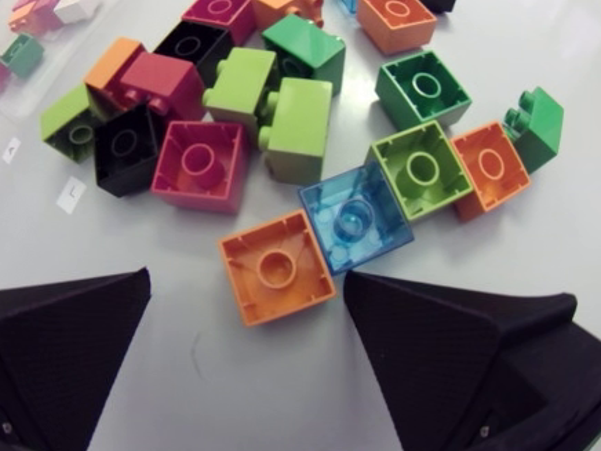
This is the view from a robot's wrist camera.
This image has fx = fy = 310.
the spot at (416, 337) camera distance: 7 centimetres.
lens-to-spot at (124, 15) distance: 16 centimetres.
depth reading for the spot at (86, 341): 6 centimetres.
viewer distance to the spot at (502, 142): 11 centimetres.
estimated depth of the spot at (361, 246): 12 centimetres.
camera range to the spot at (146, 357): 12 centimetres.
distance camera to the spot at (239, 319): 12 centimetres.
